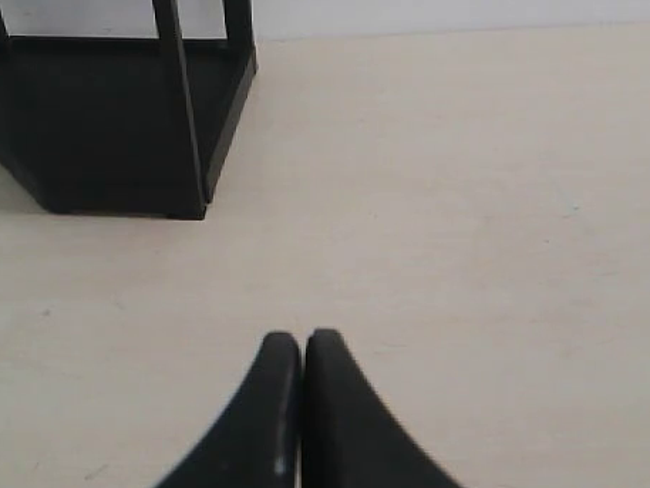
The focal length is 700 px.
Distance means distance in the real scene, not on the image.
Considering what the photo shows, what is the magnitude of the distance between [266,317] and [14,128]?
0.902 feet

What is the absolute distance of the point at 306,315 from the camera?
1.253ft

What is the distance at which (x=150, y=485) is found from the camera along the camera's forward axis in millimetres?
306

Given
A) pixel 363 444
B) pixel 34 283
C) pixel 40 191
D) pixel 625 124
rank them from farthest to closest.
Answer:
pixel 625 124, pixel 40 191, pixel 34 283, pixel 363 444

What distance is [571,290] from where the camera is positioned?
0.392 m

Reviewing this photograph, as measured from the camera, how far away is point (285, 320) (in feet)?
1.242

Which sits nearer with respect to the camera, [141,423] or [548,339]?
[141,423]

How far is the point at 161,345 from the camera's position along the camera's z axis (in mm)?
368

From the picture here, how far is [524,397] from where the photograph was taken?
13.30 inches

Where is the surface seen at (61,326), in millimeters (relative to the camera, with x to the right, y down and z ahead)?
(-141, 44, 379)

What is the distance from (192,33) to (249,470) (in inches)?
24.94

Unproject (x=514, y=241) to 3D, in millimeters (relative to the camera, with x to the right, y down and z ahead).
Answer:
(114, -2, 427)

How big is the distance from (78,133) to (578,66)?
0.420 m

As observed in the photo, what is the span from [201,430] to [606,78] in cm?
45.2

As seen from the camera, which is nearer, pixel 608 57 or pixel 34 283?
pixel 34 283

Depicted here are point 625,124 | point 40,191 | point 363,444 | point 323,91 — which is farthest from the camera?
point 323,91

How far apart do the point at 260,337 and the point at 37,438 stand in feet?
0.374

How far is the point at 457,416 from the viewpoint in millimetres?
331

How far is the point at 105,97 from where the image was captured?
55.7 centimetres

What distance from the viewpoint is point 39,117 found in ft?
1.746

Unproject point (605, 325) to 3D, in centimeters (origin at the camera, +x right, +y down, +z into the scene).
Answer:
(14.5, 4.1, 37.3)

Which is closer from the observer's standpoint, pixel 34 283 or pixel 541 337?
pixel 541 337

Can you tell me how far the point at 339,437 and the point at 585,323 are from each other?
12.54 inches
